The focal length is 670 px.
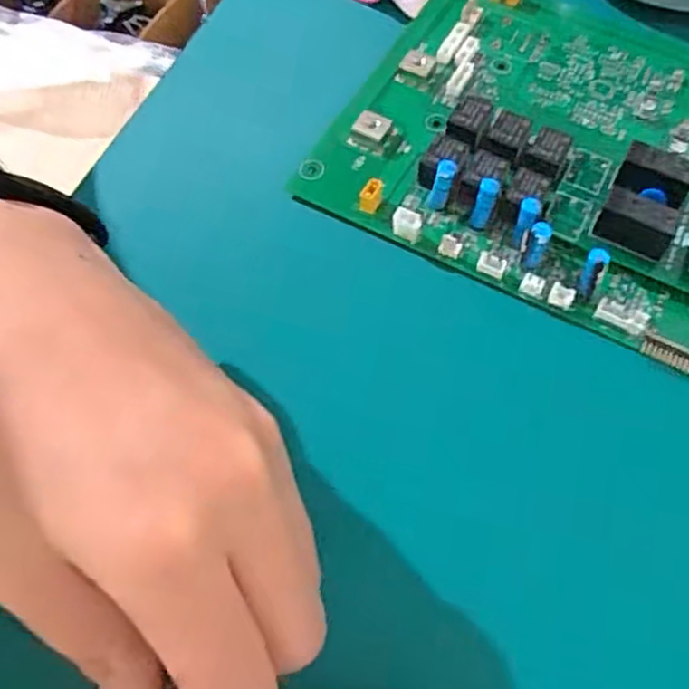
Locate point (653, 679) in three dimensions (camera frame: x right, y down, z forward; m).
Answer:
(0.096, 0.102, 0.216)

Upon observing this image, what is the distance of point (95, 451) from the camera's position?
15.6 centimetres

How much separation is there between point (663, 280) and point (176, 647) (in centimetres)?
20.5

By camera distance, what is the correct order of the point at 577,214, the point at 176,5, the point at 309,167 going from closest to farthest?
1. the point at 577,214
2. the point at 309,167
3. the point at 176,5

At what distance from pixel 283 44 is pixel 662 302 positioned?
231 millimetres

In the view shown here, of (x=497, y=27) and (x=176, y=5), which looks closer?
(x=497, y=27)

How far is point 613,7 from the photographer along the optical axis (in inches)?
12.73

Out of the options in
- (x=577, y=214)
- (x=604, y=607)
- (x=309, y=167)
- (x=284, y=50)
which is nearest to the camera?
(x=604, y=607)

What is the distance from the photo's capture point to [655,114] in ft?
0.948

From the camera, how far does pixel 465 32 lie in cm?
31.1

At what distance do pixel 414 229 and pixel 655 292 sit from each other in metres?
0.100

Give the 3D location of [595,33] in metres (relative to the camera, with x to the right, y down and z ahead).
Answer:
(0.129, -0.159, 0.313)

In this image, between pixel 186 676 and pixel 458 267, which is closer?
pixel 186 676

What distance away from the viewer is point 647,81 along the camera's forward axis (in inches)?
11.72

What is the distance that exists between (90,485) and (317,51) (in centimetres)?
25.8

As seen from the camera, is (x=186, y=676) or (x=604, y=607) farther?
(x=604, y=607)

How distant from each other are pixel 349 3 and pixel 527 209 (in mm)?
175

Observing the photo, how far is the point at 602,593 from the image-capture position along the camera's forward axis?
0.765 feet

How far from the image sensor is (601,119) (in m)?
0.292

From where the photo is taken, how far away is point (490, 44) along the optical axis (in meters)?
0.314

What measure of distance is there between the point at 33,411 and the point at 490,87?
0.242 meters

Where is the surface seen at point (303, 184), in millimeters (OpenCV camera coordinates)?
(-17, -70, 290)

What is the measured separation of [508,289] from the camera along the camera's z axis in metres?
0.263
